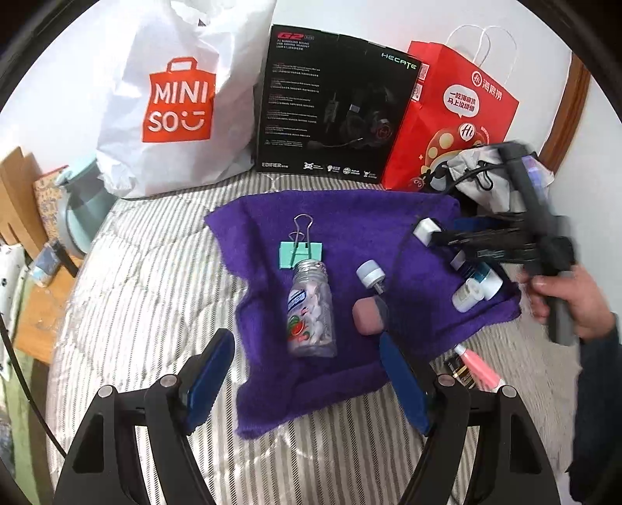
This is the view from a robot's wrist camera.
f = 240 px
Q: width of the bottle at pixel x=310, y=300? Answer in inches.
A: 1.4 inches
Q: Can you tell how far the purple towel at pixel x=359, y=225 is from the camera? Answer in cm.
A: 29.7 centimetres
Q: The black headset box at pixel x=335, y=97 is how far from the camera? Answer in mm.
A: 261 millimetres
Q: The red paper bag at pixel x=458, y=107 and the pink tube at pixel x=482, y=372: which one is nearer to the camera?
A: the pink tube
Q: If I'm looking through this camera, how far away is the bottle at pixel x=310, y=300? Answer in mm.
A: 180 millimetres
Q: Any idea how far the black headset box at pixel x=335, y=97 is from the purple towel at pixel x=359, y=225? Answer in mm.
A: 183 millimetres
